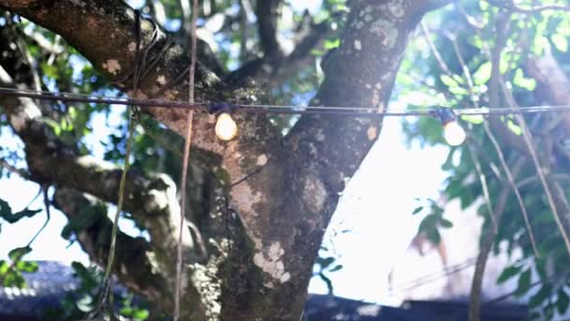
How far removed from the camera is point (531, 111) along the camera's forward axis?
8.49ft

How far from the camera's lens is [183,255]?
136 inches

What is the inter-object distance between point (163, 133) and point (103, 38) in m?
1.40

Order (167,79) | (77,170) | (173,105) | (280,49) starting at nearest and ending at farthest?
(173,105) < (167,79) < (77,170) < (280,49)

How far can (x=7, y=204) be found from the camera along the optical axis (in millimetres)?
3447

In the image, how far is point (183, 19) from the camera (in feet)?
16.7

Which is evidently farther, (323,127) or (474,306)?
(474,306)

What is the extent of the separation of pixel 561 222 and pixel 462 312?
1708 mm

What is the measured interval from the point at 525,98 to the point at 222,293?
2676mm

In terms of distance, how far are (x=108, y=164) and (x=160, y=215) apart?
33cm

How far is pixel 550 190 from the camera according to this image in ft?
12.6

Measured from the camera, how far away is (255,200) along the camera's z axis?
277cm

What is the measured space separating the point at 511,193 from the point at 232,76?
197cm

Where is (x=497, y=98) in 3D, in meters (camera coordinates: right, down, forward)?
(0.92, -0.27, 3.70)

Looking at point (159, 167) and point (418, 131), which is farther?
point (418, 131)

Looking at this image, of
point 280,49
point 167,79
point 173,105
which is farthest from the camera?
point 280,49

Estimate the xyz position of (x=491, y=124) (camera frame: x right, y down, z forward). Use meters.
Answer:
(1.00, -0.17, 4.12)

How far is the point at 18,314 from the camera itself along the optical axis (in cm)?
471

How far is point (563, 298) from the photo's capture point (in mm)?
4132

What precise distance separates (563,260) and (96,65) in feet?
8.15

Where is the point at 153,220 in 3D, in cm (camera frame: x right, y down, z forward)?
(-55, 25, 356)

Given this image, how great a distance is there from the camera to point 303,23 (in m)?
5.56

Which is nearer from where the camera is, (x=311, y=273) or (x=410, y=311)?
(x=311, y=273)
